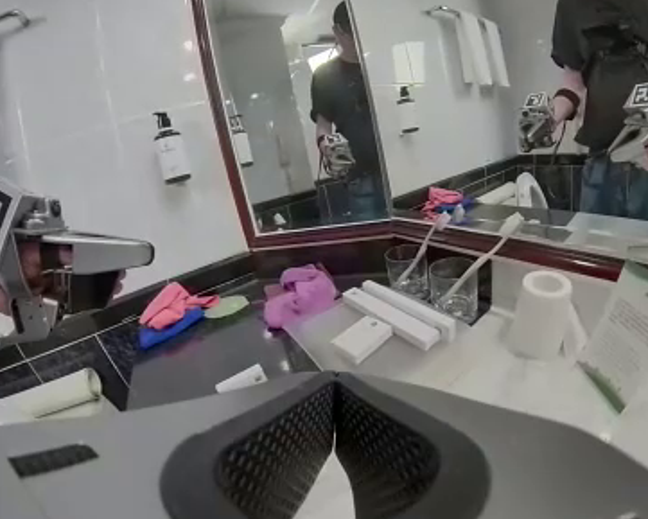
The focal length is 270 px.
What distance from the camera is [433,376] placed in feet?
0.996

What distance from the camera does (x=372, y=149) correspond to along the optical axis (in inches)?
20.79

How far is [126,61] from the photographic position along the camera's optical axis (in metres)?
0.470

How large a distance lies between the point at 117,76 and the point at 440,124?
1.139 metres

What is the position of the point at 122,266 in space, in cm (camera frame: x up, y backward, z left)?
(-0.9, -21.1, 17.7)

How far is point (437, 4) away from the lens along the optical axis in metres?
0.863

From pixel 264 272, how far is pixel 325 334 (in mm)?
390

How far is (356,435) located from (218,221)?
666 mm

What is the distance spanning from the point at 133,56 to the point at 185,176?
338mm

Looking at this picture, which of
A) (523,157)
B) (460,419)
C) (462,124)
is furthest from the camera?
(523,157)

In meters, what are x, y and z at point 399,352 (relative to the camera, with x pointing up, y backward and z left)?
(-0.122, -0.337, -0.097)

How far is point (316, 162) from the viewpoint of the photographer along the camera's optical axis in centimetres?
59.7

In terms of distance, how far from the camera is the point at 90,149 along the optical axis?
0.491 meters

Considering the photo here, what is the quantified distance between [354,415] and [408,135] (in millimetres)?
1034

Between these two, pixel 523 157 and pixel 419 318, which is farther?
pixel 523 157

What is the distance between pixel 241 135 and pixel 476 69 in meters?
1.128

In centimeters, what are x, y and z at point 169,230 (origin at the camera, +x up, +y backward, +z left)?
(6.6, -62.5, 38.5)

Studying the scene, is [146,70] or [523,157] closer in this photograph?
[146,70]

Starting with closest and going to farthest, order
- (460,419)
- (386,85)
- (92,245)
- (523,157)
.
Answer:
(460,419)
(92,245)
(386,85)
(523,157)

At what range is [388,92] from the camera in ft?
2.760

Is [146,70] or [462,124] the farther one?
[462,124]

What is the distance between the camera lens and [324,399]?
4.09 inches

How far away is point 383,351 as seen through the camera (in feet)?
1.145
